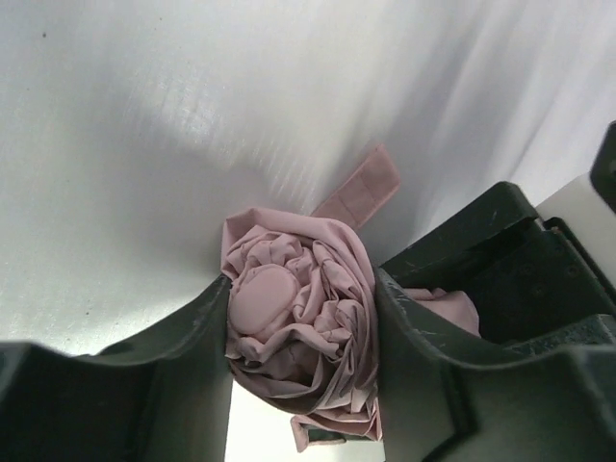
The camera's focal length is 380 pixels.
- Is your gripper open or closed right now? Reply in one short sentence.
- The gripper is closed around a bunched-up item.
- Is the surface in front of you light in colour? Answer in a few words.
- Yes, it is.
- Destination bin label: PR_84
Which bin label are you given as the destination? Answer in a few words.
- PR_84
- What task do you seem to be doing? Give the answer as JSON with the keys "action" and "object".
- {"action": "gripping and moving", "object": "crumpled pink fabric-like item"}
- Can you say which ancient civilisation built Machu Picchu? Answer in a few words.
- The Inca
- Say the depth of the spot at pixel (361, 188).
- Roughly 17.8 cm
